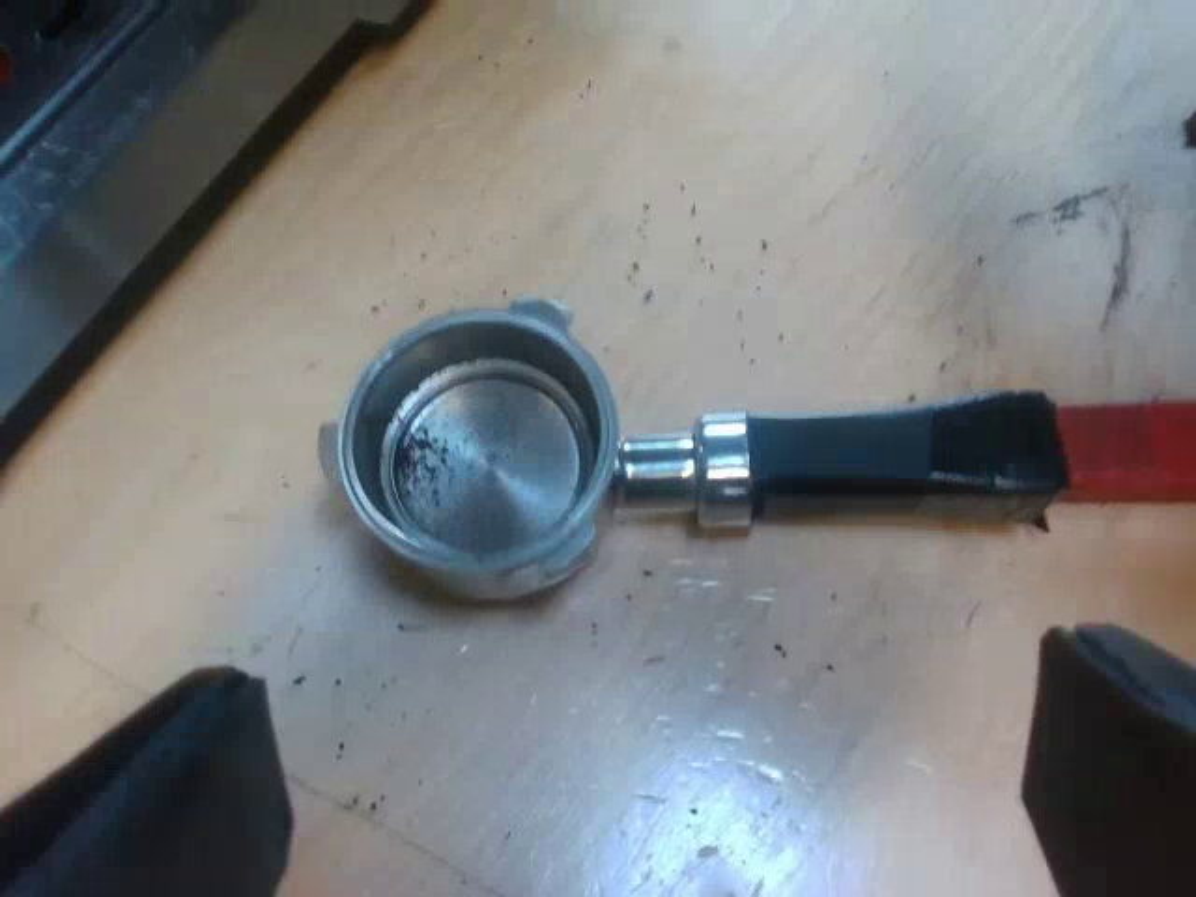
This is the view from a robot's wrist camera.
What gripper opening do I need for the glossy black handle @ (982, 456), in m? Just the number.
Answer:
0.024
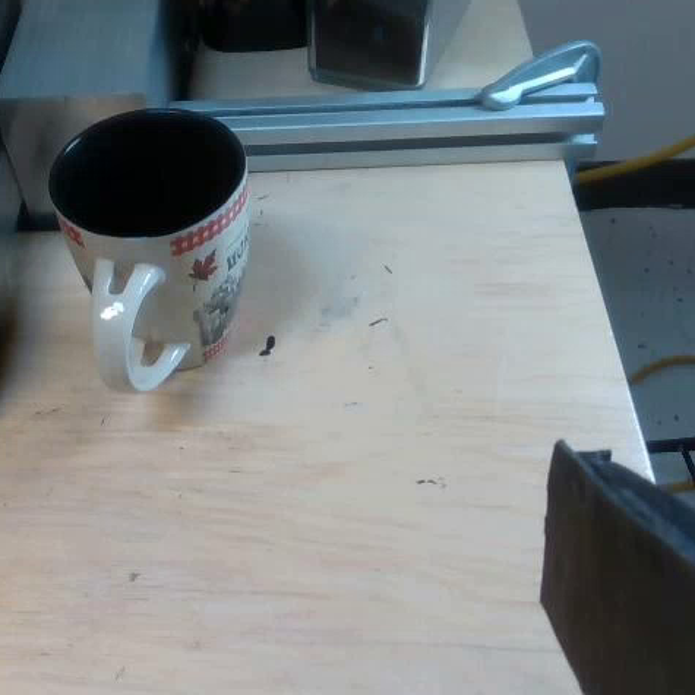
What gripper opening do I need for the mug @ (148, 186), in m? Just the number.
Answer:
0.073
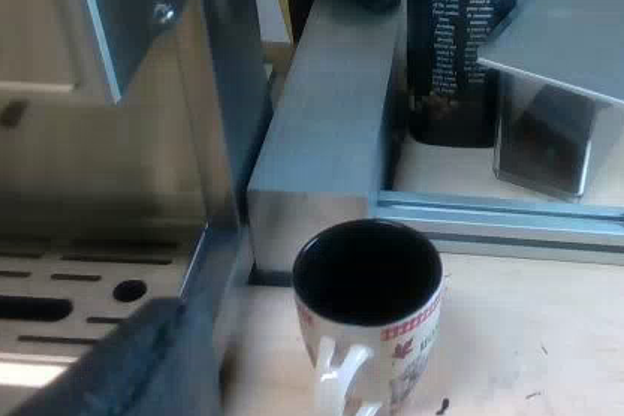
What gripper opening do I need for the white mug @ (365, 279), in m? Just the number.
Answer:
0.073
